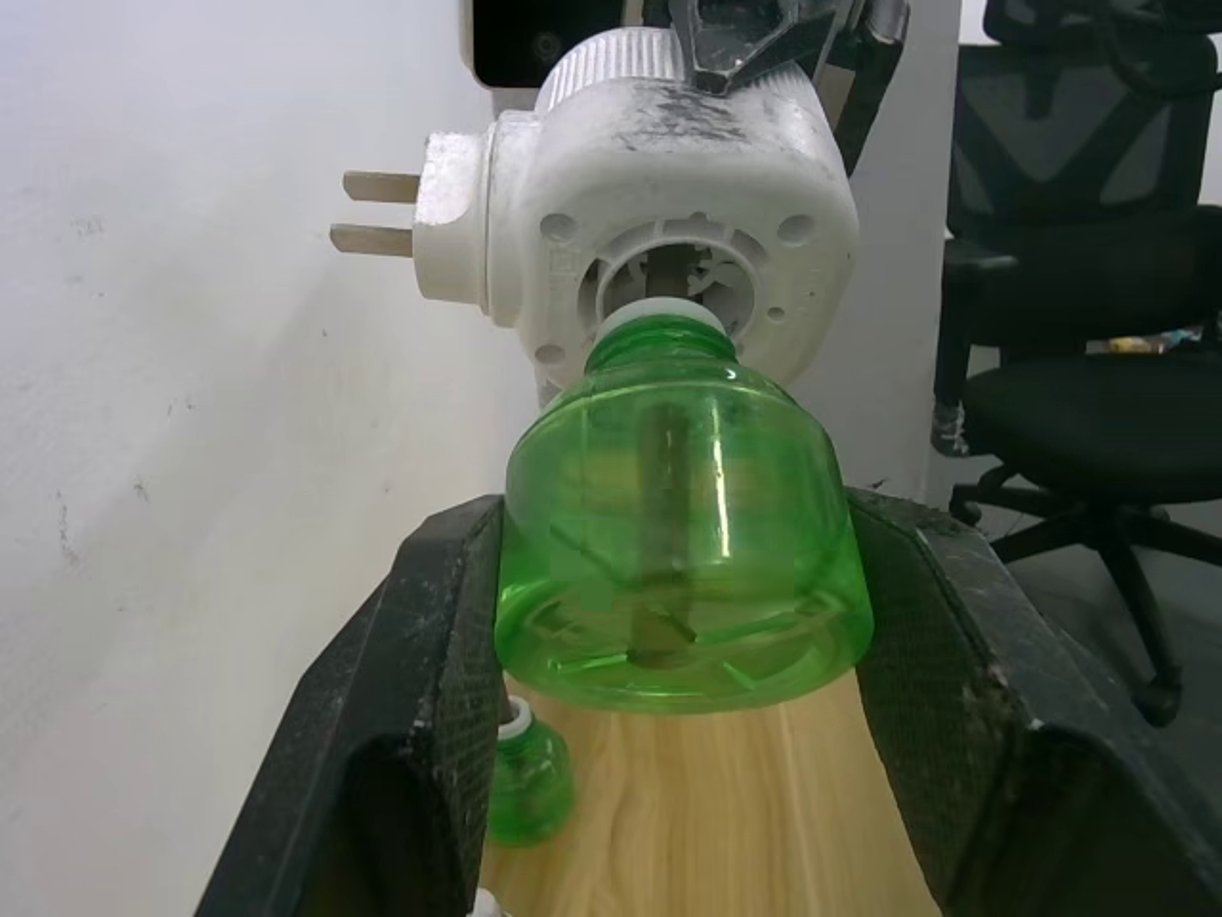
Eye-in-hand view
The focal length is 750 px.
Side to side, the width of the green bottle at pixel 680,564 is about 39 mm.
The distance from the camera to the green bottle at pixel 680,564 is 76 mm.
